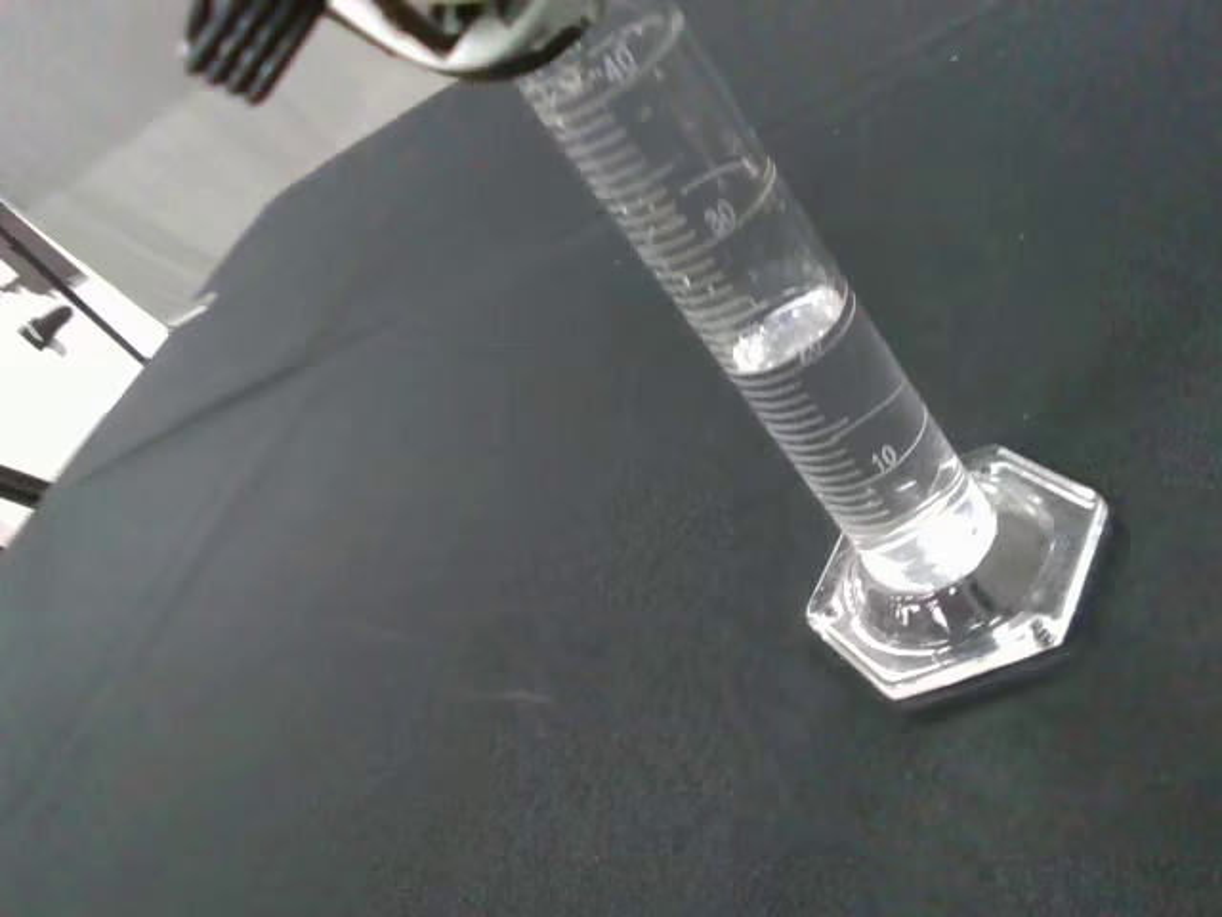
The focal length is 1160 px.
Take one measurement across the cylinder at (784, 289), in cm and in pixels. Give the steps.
Real size ≈ 2.6 cm
Edge pixels: (705, 345), (830, 257)
Size in pixels = √((830 - 705)² + (345 - 257)²) = 153 px
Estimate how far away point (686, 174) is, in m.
0.18
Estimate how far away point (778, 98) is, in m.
0.48
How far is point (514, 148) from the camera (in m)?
0.65
